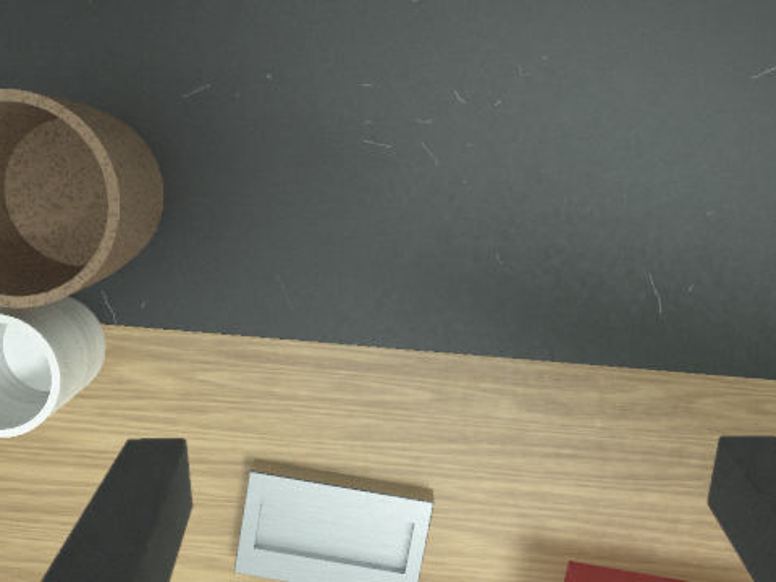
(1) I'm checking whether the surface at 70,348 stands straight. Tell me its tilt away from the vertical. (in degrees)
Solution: 1
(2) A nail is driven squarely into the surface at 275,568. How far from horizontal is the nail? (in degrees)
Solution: 90
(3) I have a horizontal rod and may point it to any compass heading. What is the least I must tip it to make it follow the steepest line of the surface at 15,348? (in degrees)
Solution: 0
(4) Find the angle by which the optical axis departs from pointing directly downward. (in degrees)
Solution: 9
